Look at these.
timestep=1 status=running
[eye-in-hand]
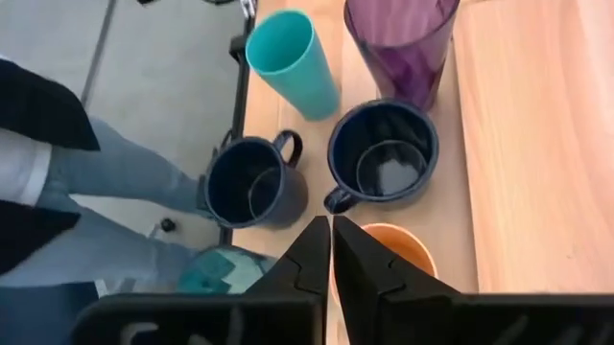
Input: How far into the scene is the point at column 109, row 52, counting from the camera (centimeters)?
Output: 205.8 centimetres
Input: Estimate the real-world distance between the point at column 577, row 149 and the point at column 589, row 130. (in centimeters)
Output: 1.9 centimetres
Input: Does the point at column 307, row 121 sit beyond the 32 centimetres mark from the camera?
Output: Yes
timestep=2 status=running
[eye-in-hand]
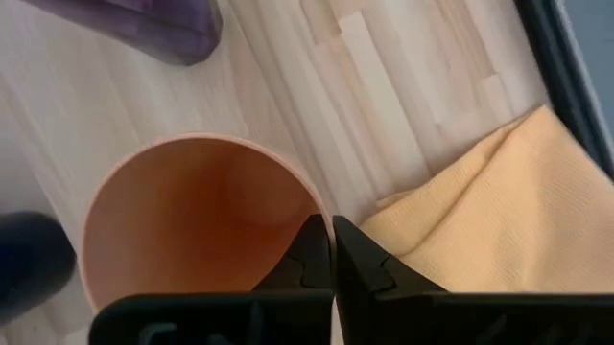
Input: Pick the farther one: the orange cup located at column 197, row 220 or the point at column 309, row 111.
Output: The point at column 309, row 111
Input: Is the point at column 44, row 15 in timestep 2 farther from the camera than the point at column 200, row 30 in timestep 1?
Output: No
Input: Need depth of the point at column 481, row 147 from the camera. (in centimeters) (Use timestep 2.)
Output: 28.2 centimetres
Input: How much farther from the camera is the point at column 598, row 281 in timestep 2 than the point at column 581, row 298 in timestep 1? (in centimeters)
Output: 21.9 centimetres
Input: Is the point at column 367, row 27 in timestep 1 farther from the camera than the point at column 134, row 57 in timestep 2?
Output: Yes
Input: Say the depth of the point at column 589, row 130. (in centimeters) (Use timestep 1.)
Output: 27.1 centimetres
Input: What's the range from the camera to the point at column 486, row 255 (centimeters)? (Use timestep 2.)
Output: 26.5 centimetres
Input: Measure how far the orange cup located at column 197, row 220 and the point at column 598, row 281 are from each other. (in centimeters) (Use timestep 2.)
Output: 32.0 centimetres
